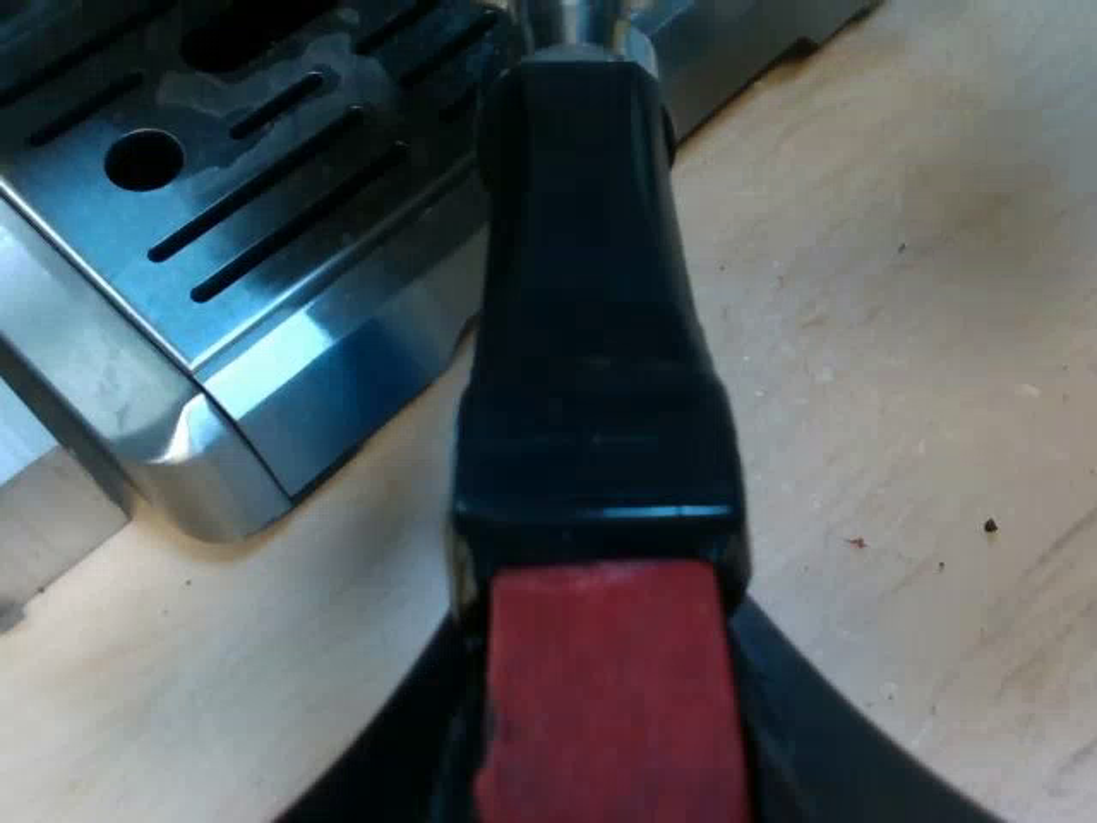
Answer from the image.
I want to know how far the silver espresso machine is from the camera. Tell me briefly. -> About 25.2 centimeters from the camera.
